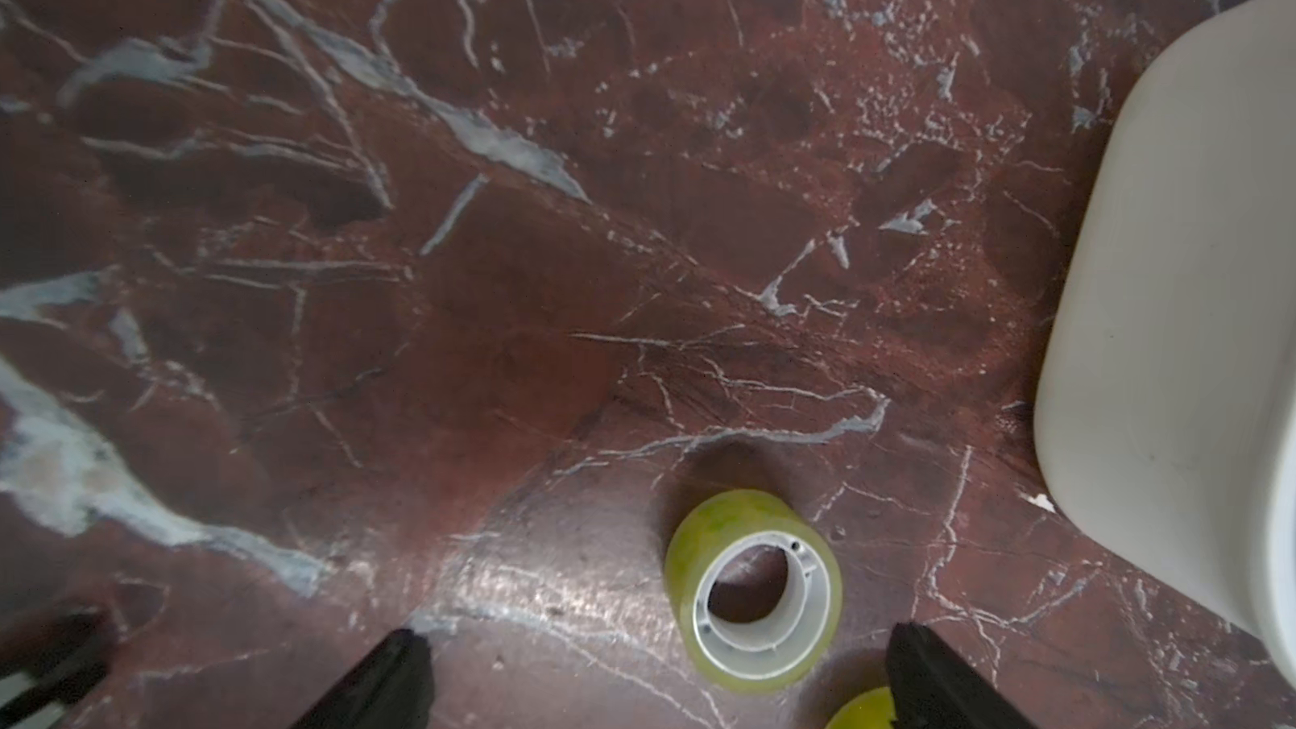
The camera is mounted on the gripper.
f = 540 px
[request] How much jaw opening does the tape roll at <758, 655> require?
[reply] approx. 0.041 meters
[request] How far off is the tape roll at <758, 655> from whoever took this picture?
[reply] approx. 0.138 meters
